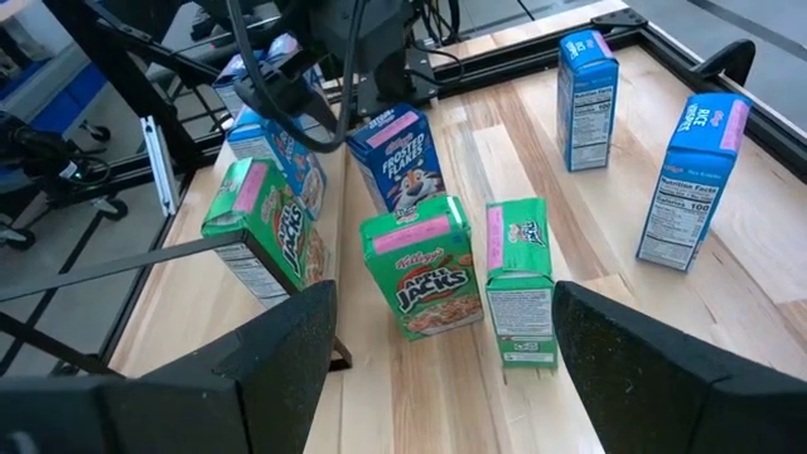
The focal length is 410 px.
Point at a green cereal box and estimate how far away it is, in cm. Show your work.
Location: (416, 238)
Opposite edges: (379, 284), (471, 254)
Size in the image = √((471 - 379)² + (284 - 254)²) = 97 px
True size ≈ 7.2 cm
Distance from the camera = focal length · true size / size in the image = 410 · 7.2 / 97 = 30.4 cm
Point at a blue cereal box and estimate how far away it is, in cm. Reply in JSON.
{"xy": [708, 136], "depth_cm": 27.1}
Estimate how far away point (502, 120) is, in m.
0.56
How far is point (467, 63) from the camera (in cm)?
65.7
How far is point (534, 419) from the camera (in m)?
0.30
